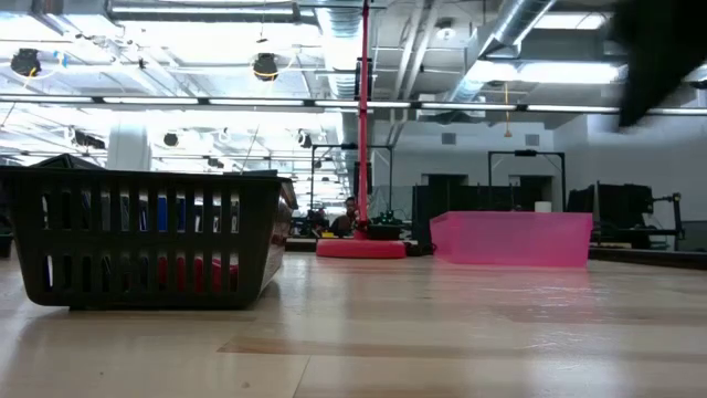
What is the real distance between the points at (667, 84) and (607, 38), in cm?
13.0
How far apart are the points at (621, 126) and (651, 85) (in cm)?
4.9
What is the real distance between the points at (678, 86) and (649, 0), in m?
0.046
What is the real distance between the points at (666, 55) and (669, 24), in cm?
1.5
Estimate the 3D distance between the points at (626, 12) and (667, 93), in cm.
8.6
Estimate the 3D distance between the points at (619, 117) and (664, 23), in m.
0.047
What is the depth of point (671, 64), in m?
0.181
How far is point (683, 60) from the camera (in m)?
0.178
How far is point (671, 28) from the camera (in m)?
0.179
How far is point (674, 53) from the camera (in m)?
0.179
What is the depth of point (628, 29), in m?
0.231
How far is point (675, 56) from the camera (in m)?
0.179
